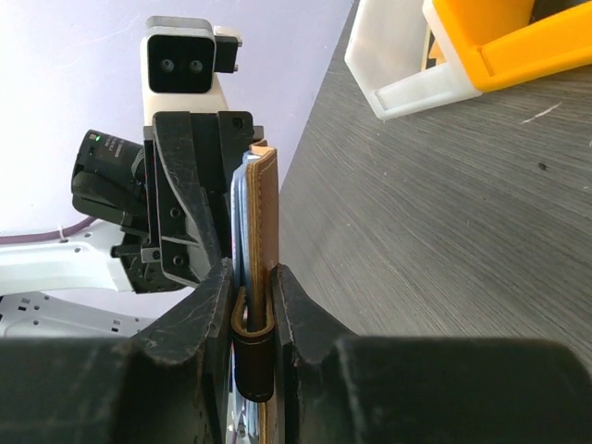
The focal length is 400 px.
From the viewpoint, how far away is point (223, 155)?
234 millimetres

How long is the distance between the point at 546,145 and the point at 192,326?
0.249 metres

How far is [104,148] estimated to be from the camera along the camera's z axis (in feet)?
1.001

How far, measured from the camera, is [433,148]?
34.7 centimetres

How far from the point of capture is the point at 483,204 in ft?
0.928

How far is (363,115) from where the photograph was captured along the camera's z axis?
48.3 cm

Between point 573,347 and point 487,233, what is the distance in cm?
8.6

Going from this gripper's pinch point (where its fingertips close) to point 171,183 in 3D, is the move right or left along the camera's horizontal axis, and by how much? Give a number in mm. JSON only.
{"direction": "left", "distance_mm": 52}

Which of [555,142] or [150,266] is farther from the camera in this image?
[150,266]

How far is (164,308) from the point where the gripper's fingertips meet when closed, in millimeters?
746

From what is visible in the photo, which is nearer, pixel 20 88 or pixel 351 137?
pixel 351 137

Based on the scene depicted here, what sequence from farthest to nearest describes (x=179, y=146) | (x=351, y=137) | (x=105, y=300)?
(x=105, y=300) > (x=351, y=137) > (x=179, y=146)

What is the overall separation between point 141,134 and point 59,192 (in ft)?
0.590

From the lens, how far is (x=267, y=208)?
12.4cm

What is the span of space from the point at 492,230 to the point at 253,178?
209 mm

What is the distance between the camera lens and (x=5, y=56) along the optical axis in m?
0.571

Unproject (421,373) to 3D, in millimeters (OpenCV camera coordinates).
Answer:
(10, 12, 33)

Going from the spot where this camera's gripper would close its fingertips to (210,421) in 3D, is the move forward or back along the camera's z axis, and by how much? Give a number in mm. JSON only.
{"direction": "back", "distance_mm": 82}

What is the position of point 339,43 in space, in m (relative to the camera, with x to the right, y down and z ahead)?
(0.065, -0.271, 0.615)

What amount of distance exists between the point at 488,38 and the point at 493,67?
2.1cm

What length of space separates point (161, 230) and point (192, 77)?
10.2cm

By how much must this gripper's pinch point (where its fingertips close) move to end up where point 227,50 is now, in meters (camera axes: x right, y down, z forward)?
(-0.027, -0.125, 0.100)

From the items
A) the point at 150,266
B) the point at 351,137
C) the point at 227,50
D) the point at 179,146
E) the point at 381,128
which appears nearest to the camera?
the point at 179,146

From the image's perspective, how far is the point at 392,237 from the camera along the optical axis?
0.369 metres

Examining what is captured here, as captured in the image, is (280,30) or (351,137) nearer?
(351,137)

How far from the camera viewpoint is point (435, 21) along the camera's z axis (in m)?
0.258

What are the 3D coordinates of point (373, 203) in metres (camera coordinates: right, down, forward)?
(0.077, -0.019, 0.414)
